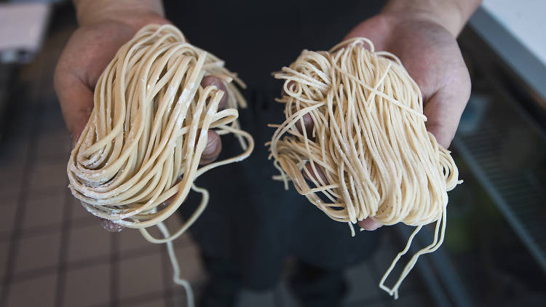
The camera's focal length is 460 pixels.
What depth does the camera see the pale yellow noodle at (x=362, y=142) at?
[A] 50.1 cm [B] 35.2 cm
B
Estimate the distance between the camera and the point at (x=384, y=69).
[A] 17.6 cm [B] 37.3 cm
B
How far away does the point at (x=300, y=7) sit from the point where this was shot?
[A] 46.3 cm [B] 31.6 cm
A
